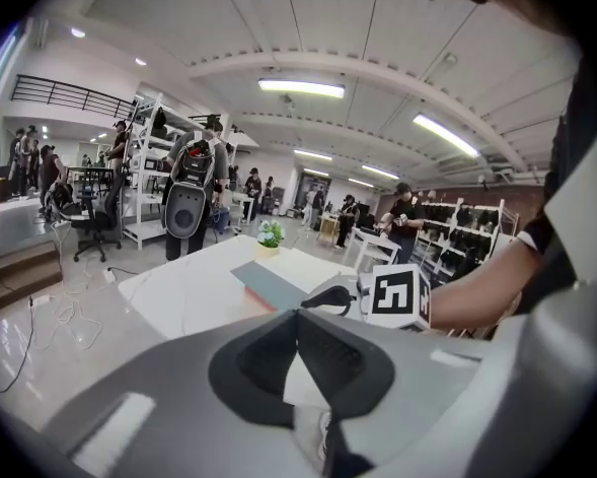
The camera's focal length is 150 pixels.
Which sits further from the lens, point (322,202) or point (362,105)? Return JSON.
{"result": "point (322,202)"}
If I'm looking through this camera, how far away is point (153,279) (feet)? Return JSON.
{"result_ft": 1}
Find the depth of point (288,118). (Unit: feet) Return JSON.
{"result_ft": 10}
Give me the depth of point (275,121). (Unit: feet) Return JSON.
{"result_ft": 10}
I want to know how far point (374,111) is from the camera. (Unit: feet) Return JSON.
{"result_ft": 7}
